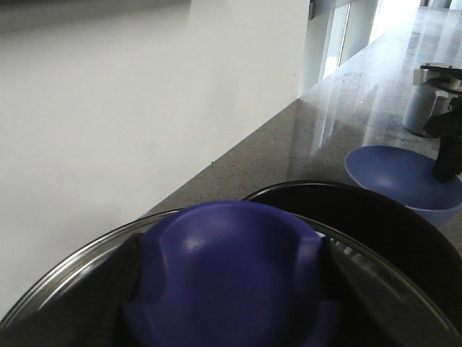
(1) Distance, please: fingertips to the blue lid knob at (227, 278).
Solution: 0.8 inches
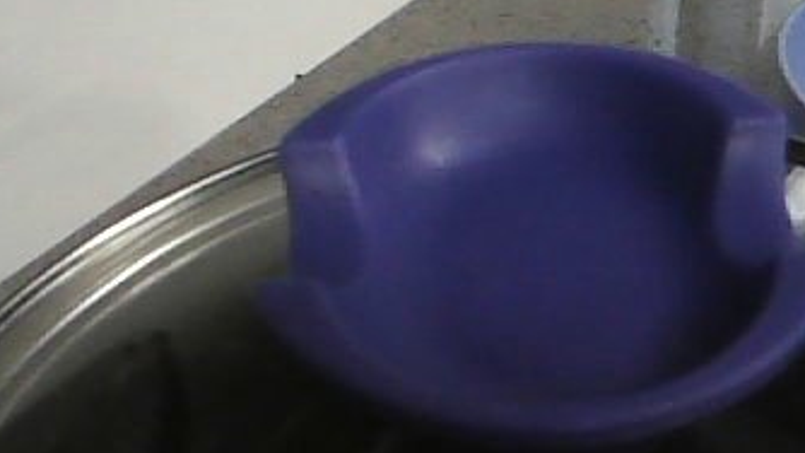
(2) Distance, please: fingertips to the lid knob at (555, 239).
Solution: 0.8 inches
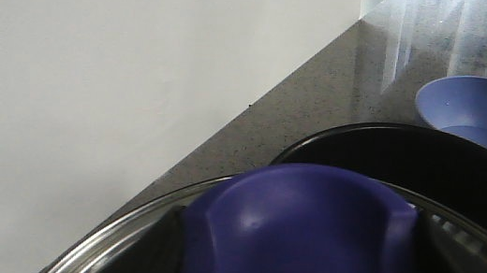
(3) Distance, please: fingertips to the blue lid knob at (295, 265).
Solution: 0.7 inches
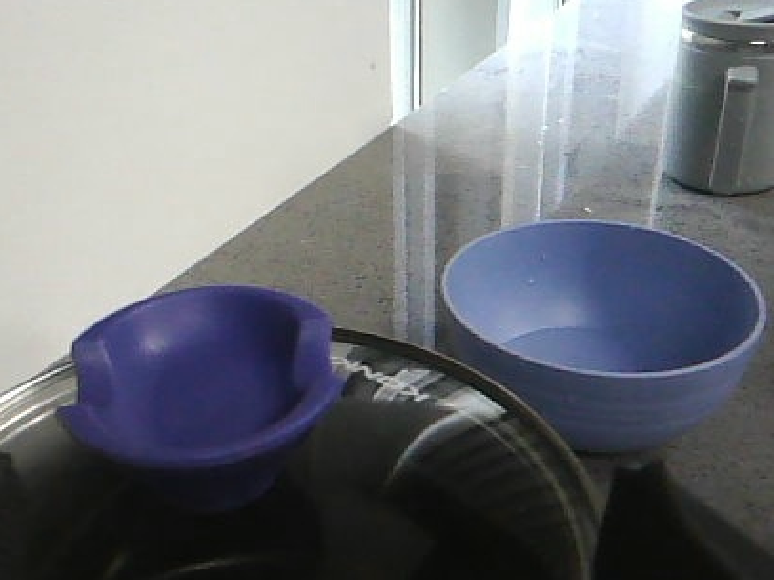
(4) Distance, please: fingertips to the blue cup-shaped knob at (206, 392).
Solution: 3.5 inches
